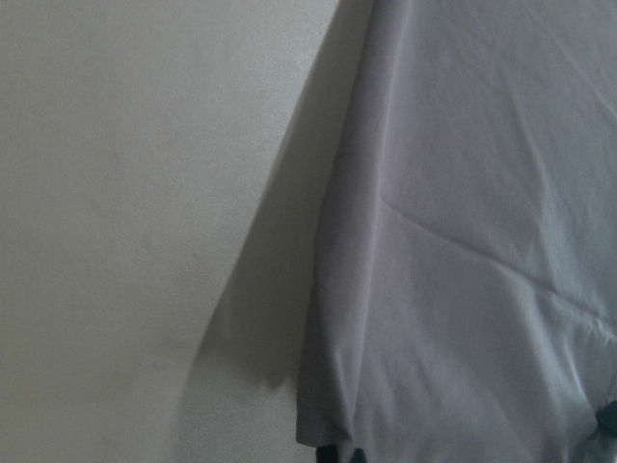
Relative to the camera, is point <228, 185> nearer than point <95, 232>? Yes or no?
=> no
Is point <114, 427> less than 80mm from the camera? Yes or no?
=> no
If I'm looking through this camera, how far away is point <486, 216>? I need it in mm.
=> about 256mm
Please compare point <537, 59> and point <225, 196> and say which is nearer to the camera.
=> point <225, 196>
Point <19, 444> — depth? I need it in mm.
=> about 139mm
